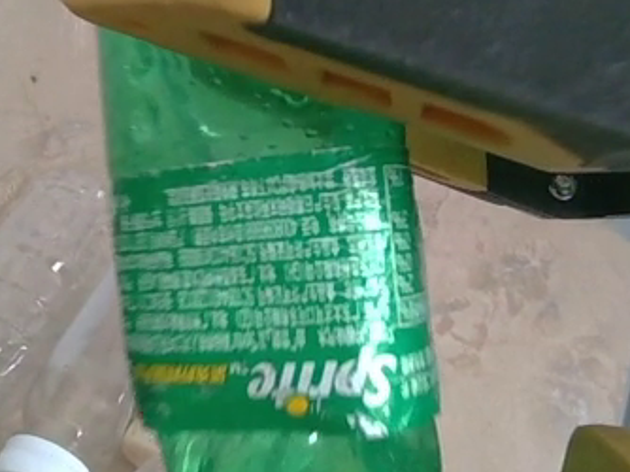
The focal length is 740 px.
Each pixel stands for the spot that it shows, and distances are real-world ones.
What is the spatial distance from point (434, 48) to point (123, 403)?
1.141ft

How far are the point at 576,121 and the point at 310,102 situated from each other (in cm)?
3.4

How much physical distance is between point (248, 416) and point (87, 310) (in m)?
0.336

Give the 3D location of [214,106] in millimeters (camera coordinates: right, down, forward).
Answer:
(-12, -15, 86)

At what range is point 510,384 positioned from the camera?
474 millimetres

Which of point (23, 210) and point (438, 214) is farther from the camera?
point (438, 214)

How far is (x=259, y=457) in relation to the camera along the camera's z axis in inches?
3.41

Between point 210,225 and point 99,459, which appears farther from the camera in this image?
point 99,459

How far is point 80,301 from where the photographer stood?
15.84 inches

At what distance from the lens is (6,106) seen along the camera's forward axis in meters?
0.481

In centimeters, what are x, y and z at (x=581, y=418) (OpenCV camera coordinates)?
(16.3, 11.1, 47.6)

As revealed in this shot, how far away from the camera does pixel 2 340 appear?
37.1 centimetres

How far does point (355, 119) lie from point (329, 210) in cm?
1.1

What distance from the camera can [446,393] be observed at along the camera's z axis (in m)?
0.452

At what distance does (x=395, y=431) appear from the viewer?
83 millimetres

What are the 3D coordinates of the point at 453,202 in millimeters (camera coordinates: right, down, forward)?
(105, -26, 576)

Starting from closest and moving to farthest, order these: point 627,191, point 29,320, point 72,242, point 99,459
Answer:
point 627,191
point 99,459
point 29,320
point 72,242

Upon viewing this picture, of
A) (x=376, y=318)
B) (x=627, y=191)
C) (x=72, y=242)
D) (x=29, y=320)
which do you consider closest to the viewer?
(x=376, y=318)

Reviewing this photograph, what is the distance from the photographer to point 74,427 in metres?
0.355

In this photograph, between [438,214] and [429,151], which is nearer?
[429,151]

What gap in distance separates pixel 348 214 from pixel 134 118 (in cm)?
3.0

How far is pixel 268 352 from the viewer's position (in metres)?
0.084

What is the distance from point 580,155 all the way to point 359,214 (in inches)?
0.94
